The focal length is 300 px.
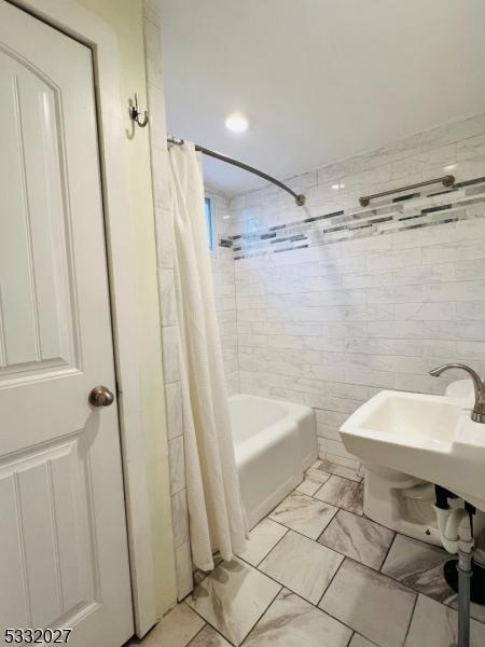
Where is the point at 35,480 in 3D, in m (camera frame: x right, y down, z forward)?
(-0.58, 0.44, 0.84)

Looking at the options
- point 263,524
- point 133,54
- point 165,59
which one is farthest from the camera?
point 263,524

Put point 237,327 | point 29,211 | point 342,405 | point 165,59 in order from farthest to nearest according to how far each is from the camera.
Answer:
point 237,327, point 342,405, point 165,59, point 29,211

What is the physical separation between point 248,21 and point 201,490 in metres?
1.78

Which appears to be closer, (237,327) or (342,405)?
(342,405)

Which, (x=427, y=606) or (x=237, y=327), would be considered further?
(x=237, y=327)

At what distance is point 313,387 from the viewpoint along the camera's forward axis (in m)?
2.30

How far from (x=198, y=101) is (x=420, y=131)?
4.26ft

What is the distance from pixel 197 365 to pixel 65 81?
1.01 meters

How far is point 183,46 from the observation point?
3.86 ft

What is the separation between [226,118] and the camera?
1595 millimetres

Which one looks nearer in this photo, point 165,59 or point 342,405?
point 165,59

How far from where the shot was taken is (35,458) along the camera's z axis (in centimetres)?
84

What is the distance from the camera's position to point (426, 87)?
4.63 feet

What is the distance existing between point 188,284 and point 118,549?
38.0 inches

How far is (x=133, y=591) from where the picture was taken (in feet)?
3.44

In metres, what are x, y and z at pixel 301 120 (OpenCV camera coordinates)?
(0.32, -1.11, 1.63)

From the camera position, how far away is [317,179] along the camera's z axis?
2.18 metres

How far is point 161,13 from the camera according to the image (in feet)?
3.47

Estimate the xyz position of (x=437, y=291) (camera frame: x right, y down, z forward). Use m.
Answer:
(1.15, -0.19, 1.77)

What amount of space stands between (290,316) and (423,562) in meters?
1.59

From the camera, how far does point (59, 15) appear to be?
2.74 feet

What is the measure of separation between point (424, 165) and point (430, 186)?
5.1 inches
